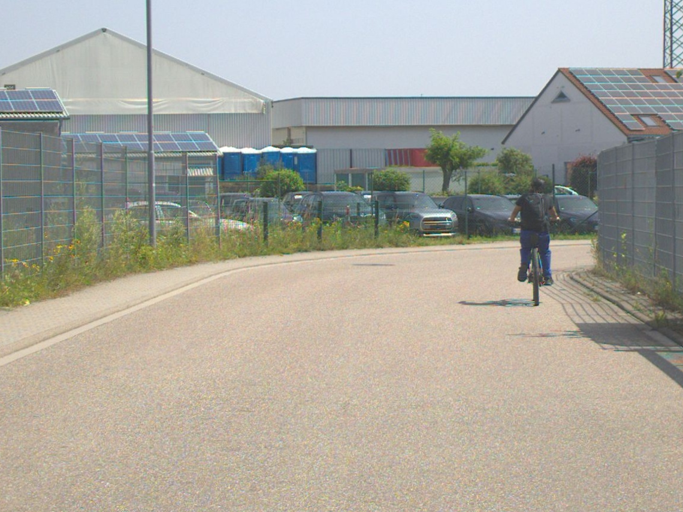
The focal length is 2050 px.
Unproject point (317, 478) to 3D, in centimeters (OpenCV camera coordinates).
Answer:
(-12, 114, 1056)

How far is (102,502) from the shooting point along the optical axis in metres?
9.74

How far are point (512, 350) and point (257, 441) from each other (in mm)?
6726

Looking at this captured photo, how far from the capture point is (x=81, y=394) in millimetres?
14452

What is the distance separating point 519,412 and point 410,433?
132cm

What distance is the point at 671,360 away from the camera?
17580 mm

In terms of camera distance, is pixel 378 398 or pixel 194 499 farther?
pixel 378 398

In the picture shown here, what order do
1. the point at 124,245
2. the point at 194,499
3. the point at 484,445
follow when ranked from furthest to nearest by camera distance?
the point at 124,245, the point at 484,445, the point at 194,499

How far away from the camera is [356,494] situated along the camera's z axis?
9.89m

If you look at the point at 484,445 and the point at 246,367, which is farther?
the point at 246,367

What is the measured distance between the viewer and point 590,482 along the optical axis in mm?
10412

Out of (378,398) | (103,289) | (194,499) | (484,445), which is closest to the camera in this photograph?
(194,499)

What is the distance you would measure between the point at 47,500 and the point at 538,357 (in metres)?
8.53

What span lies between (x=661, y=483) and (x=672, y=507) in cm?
77

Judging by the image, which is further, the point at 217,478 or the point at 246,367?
the point at 246,367

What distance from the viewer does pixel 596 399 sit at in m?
14.4

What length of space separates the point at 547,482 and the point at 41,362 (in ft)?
24.4

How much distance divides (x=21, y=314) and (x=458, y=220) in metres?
32.0

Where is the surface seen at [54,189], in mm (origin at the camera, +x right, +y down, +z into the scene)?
(-3734, -861, 26801)

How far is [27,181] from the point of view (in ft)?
81.9

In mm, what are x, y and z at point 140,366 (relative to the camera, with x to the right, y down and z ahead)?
(-1604, 878, 16465)

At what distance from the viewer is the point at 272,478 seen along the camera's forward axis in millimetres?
10352

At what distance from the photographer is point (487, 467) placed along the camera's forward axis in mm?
10862
